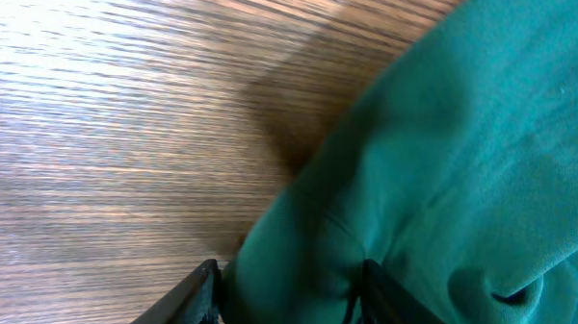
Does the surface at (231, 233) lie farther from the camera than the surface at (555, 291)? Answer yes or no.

No.

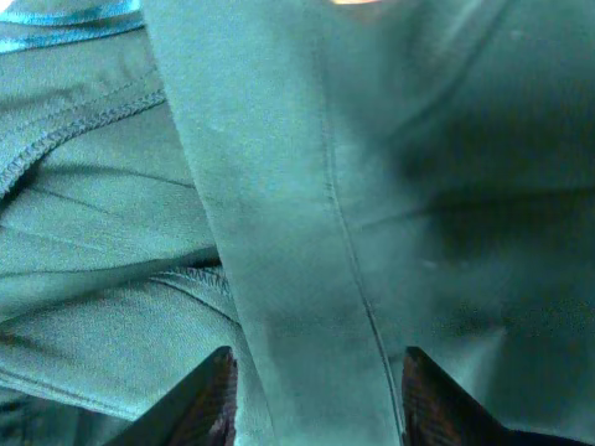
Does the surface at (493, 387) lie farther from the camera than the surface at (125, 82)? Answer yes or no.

Yes.

